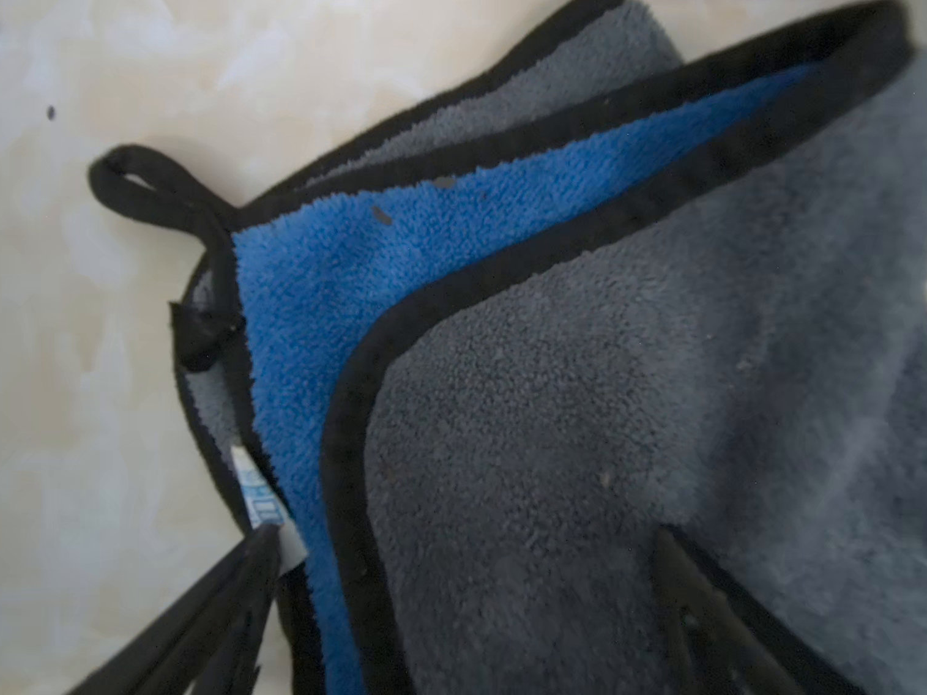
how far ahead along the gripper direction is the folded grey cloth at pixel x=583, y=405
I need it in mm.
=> 15
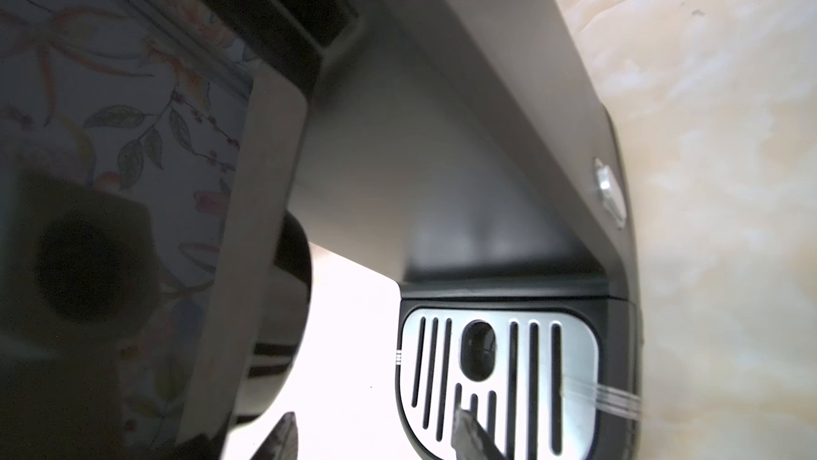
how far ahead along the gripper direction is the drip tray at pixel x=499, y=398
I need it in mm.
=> 42
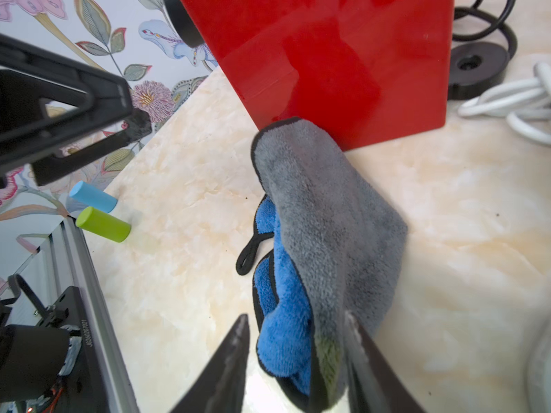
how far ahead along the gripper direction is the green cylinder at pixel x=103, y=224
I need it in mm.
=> 215
